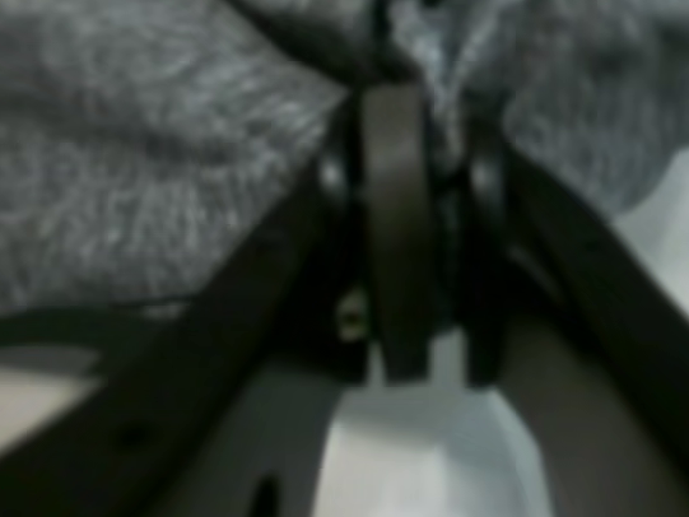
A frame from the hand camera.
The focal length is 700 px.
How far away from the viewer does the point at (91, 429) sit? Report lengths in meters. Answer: 0.062
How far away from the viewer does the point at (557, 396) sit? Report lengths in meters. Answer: 0.079
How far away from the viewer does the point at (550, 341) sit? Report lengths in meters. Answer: 0.078
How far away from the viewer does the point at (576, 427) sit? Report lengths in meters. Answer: 0.074
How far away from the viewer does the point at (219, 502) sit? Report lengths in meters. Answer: 0.064
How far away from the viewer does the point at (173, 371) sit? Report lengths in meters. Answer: 0.068
